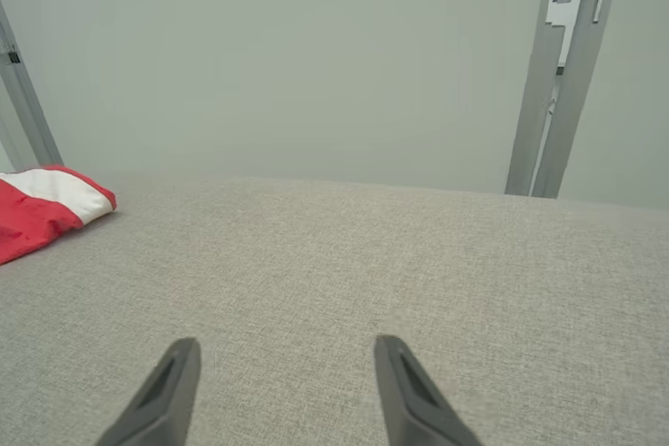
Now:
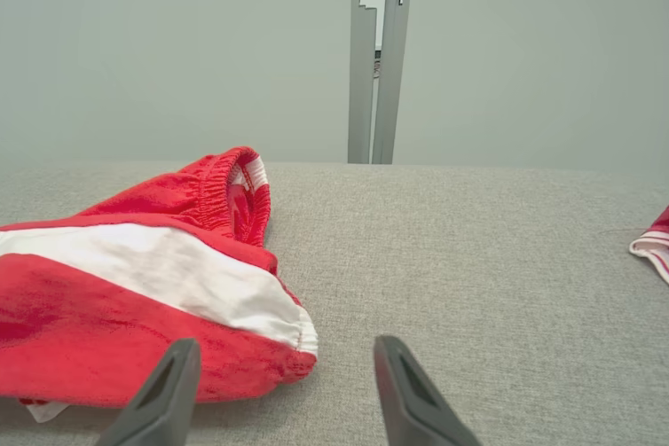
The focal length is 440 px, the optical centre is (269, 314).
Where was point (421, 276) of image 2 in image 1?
[662, 358]
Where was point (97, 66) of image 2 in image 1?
[251, 83]
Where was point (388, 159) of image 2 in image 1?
[551, 195]
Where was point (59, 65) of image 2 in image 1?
[215, 80]
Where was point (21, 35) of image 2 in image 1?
[185, 51]
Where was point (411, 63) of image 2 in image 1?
[597, 92]
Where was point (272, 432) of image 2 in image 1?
out of view
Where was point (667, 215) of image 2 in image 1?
out of view
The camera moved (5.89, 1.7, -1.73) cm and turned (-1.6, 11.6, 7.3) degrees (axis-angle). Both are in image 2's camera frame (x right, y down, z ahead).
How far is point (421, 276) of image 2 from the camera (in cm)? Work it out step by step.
Same point in image 1: (662, 358)
Lens distortion: too large to triangulate
Estimated depth ≈ 26.9 cm
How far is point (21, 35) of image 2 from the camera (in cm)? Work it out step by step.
Same point in image 1: (185, 51)
Lens distortion: too large to triangulate
Estimated depth ≈ 71.6 cm
